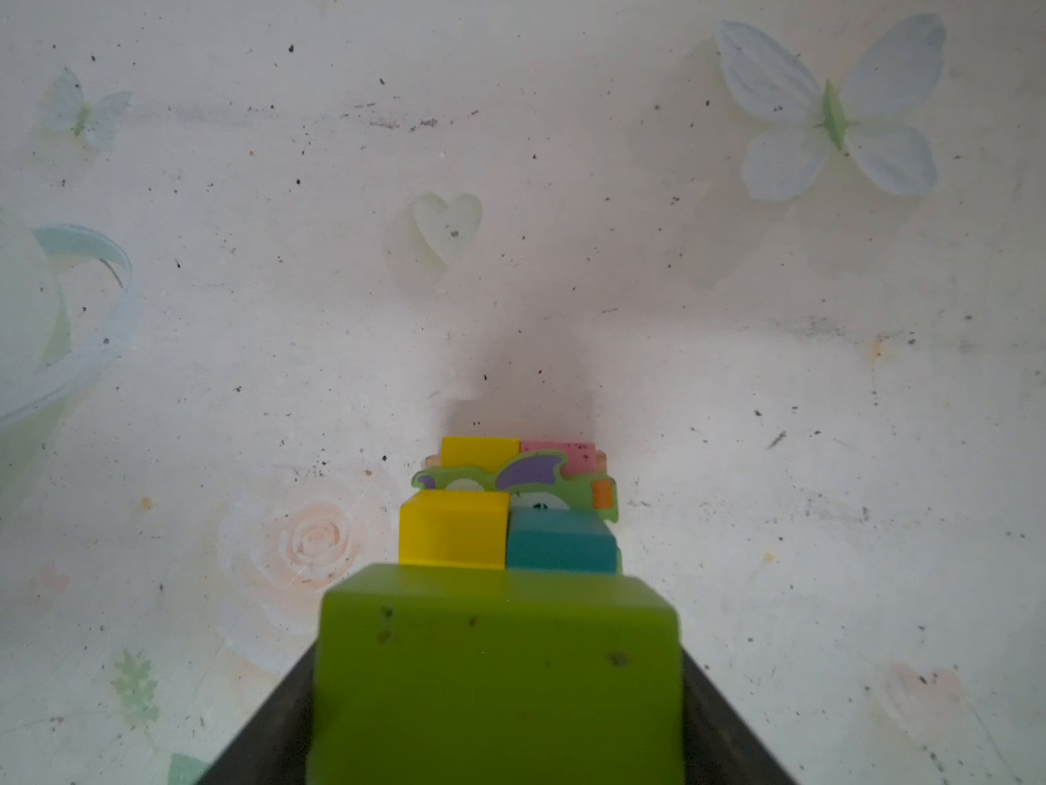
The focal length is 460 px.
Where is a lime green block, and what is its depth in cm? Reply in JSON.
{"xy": [487, 676], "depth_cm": 7.7}
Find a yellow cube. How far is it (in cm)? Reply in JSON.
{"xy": [450, 524], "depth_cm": 12.8}
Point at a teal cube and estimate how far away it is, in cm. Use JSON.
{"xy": [556, 538], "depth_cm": 12.7}
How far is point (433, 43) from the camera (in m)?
0.23
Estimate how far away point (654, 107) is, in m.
0.22
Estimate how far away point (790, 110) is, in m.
0.22
